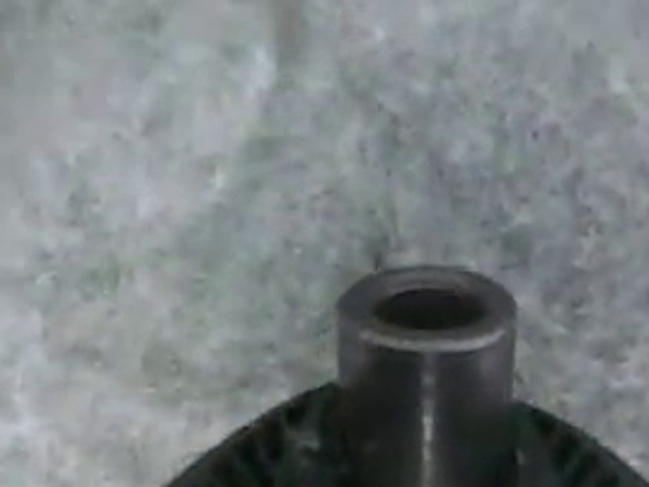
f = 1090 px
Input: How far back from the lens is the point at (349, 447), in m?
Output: Roughly 0.113 metres
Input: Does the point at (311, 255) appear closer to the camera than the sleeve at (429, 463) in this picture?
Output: No
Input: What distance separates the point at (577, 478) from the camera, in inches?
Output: Roughly 4.1 inches
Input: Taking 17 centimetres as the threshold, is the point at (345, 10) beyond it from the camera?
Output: No
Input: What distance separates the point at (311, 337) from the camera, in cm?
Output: Roughly 13.6 centimetres
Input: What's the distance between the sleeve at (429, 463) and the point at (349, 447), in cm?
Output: Roughly 0.9 centimetres
